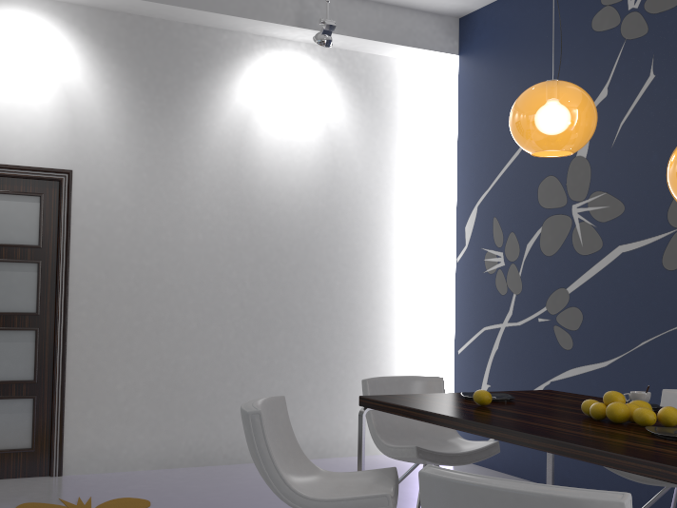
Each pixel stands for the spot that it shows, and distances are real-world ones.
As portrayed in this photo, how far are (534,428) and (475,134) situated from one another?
3.95 meters

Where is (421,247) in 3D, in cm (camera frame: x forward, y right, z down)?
(697, 68, -5)

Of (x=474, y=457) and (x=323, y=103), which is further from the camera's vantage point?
(x=323, y=103)

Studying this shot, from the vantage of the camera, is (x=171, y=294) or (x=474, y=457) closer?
(x=474, y=457)

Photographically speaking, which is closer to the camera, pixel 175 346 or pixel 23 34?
pixel 23 34

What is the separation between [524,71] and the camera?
242 inches

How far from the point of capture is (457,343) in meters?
6.69

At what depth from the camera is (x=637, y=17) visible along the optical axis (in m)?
5.26

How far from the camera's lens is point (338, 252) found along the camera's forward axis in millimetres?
6598

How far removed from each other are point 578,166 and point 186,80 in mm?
2784

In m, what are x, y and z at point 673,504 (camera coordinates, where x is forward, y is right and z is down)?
(4.20, 1.63, 1.22)

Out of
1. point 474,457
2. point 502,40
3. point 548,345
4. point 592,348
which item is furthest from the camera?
point 502,40

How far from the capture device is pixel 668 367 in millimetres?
4933

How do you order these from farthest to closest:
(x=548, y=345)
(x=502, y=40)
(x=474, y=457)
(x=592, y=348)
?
(x=502, y=40)
(x=548, y=345)
(x=592, y=348)
(x=474, y=457)

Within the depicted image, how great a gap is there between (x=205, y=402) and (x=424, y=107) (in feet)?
9.84

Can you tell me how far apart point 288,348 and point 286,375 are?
7.9 inches

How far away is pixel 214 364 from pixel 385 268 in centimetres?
162

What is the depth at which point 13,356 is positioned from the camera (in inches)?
215

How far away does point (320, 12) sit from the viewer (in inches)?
247

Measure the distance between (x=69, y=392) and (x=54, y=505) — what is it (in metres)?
1.00

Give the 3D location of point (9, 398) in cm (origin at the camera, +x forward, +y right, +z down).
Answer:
(541, -215, 95)

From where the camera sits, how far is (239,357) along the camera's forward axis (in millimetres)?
6168

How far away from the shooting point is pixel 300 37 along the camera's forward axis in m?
6.41
